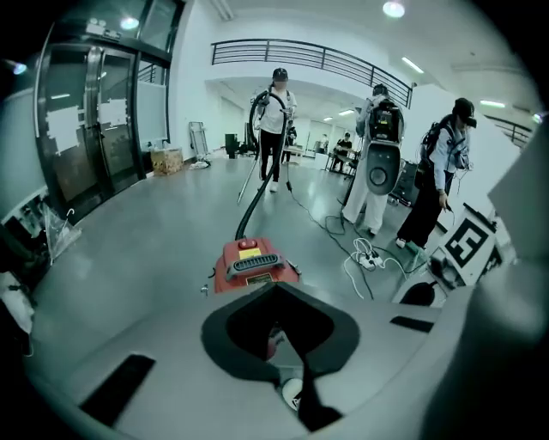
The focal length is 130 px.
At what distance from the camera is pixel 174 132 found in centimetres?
216.1

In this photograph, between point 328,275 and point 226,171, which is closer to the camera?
point 328,275

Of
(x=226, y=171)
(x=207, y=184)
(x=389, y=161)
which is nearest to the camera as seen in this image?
(x=389, y=161)

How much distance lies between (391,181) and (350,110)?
16.834 ft

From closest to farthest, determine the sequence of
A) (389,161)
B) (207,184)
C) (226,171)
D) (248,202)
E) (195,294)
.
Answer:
(195,294)
(389,161)
(248,202)
(207,184)
(226,171)

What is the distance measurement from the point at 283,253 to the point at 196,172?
250.7 centimetres

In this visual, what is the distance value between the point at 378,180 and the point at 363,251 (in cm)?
64.9

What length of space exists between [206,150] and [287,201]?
3.21m

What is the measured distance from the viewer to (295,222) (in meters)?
1.31

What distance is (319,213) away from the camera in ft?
4.98

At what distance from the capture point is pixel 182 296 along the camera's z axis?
0.58 metres

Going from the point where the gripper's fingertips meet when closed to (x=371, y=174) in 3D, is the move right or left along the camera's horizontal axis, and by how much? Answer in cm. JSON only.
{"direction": "right", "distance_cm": 83.4}

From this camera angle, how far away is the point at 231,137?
4.36m

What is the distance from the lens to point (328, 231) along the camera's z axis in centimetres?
124.1

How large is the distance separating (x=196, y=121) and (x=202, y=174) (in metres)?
1.83

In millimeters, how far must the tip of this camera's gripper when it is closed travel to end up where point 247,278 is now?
215

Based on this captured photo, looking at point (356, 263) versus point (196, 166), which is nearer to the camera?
point (356, 263)

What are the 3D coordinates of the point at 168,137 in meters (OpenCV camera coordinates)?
(-2.466, -1.875, 2.202)

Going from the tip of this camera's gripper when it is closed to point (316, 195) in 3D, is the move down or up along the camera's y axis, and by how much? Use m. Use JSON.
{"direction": "up", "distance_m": 0.422}

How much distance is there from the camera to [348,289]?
0.74 meters

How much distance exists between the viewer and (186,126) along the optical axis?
93.90 inches

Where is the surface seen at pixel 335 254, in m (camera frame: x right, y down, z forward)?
(0.504, 0.299, 0.994)

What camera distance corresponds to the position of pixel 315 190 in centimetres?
216.9

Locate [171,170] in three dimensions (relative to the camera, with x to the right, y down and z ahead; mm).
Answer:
(-2128, -996, 2172)

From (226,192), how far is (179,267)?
1.21 metres

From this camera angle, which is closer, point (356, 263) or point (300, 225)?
point (356, 263)

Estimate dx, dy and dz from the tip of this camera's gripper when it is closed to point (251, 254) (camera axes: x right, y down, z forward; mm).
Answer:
(-74, 49, 246)
